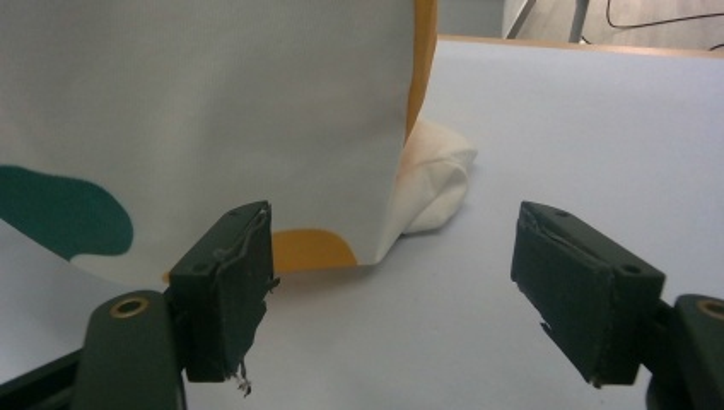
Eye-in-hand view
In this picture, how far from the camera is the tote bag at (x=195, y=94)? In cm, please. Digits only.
13.0
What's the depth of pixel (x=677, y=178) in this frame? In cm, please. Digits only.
23.7
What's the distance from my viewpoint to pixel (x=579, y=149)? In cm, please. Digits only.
26.9
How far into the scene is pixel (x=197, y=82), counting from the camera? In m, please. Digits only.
0.128
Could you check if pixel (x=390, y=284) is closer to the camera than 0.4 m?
yes
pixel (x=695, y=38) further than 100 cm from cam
yes
